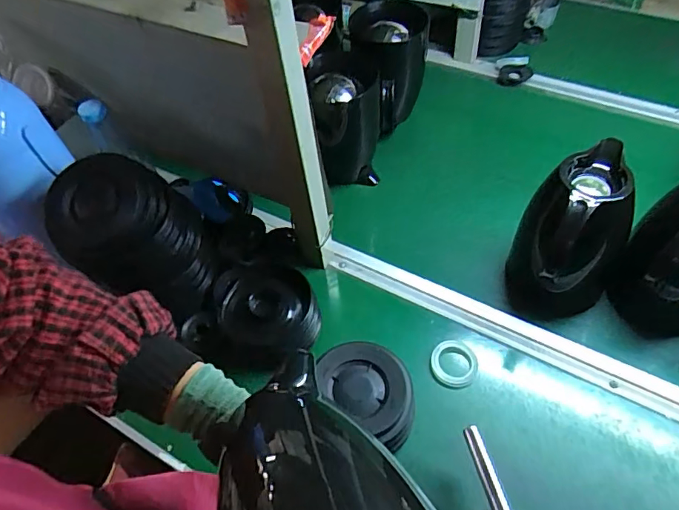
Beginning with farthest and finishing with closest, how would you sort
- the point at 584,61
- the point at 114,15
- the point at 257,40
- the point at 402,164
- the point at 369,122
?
1. the point at 584,61
2. the point at 402,164
3. the point at 369,122
4. the point at 114,15
5. the point at 257,40

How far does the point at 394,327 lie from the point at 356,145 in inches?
11.06

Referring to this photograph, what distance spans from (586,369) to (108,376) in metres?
0.520

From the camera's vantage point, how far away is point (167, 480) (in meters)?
0.507

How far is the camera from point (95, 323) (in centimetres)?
37.9

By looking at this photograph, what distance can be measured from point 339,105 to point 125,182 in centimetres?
29.5

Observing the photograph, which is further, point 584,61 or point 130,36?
point 584,61

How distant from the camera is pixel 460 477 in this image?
532 mm

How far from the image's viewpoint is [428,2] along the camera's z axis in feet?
2.820

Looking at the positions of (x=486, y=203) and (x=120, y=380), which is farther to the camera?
(x=486, y=203)

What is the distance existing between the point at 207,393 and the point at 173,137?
46.2 centimetres

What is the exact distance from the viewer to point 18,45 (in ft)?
2.383

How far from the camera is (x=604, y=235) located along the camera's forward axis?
1.854ft

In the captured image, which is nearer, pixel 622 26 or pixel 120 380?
pixel 120 380

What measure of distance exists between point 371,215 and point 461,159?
0.179 meters

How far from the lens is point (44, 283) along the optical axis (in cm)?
38.1

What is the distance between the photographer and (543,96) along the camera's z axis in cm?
85.5

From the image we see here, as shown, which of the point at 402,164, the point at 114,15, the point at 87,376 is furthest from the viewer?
the point at 402,164

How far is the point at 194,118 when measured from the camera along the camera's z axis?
667mm

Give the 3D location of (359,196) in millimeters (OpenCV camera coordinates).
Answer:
(33, -93, 794)

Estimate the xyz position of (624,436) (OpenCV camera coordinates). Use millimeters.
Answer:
(312, 198, 541)

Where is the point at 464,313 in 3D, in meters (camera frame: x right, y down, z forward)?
(0.163, 0.076, 0.646)

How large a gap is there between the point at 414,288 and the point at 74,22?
0.558 meters
